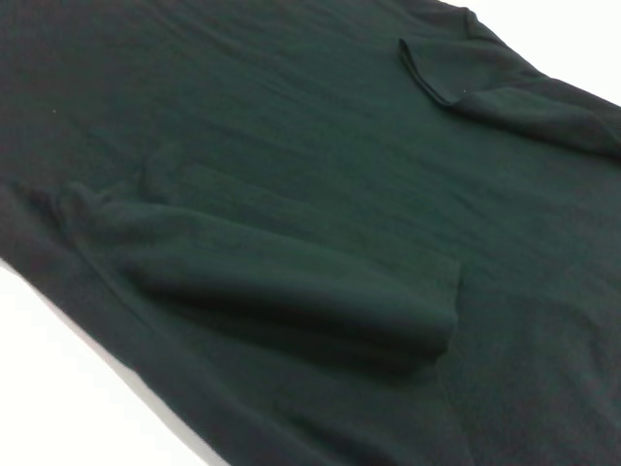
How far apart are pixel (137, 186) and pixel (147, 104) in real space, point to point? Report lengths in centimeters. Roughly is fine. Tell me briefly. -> Pixel (137, 186) and pixel (147, 104) are 8 cm apart.
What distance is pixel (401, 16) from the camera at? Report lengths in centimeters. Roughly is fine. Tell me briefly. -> Relative to the camera, pixel (401, 16) sits at a depth of 56 cm.
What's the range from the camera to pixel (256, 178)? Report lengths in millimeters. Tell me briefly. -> The z-distance from the camera to pixel (256, 178) is 362 mm.
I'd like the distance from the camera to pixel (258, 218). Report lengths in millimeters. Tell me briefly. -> The estimated depth of pixel (258, 218) from the camera is 330 mm.
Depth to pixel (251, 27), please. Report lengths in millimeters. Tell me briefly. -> The distance between the lens and pixel (251, 27) is 481 mm.
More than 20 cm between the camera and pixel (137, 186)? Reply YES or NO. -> YES.
